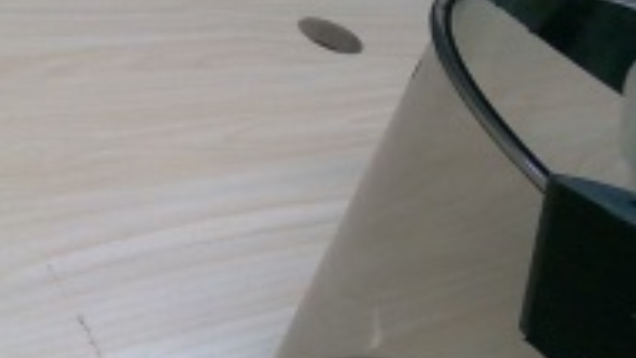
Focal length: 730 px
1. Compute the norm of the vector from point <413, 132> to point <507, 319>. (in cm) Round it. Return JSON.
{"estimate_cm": 4}
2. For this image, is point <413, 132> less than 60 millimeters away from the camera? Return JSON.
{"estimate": false}
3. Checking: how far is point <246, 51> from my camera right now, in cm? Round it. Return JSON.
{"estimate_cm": 46}
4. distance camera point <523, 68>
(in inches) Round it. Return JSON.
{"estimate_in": 8}
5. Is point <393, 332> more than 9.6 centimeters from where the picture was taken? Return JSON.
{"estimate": true}
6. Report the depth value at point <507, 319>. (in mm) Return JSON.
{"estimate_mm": 128}
